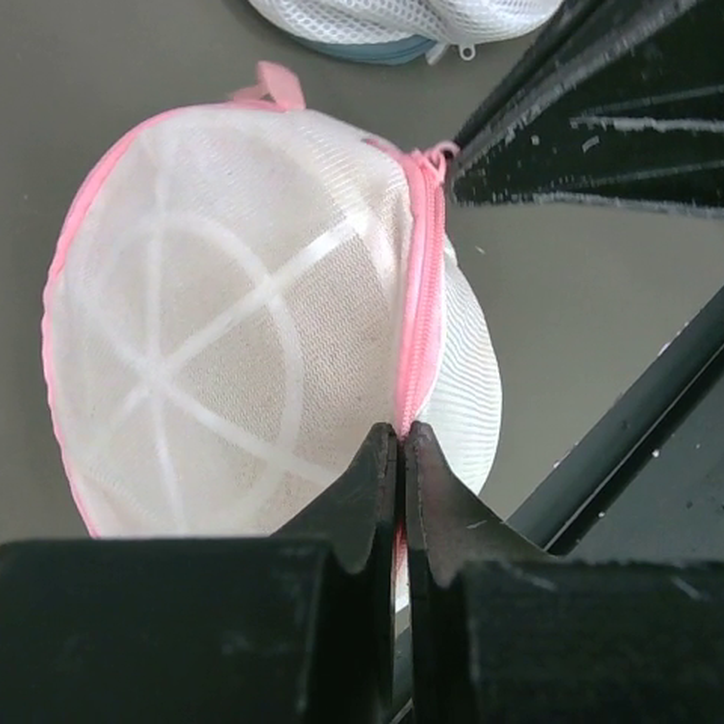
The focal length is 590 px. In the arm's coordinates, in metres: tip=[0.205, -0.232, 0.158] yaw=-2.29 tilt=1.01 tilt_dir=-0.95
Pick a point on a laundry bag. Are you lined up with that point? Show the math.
Laundry bag: at (365, 30)
Where the gripper would land if lowered straight down: (305, 431)
Gap right in the image ~ 0.024 m
Gap up in the image ~ 0.198 m
Image right, in the arm's axes = (cos(yaw), sin(yaw)) = (cos(-2.29), sin(-2.29)) = (-0.659, -0.752)
Image up, in the arm's axes = (-sin(yaw), cos(yaw)) = (0.752, -0.659)
Move = gap right * image right + gap up * image up = 0.024 * (-0.659, -0.752) + 0.198 * (0.752, -0.659) = (0.133, -0.149) m
New position = tip + move = (0.205, -0.232) + (0.133, -0.149) = (0.338, -0.381) m
Distance to move = sqrt(0.133**2 + (-0.149)**2) = 0.200 m
Lined up (within 0.02 m)? 0.200 >= 0.02, so no
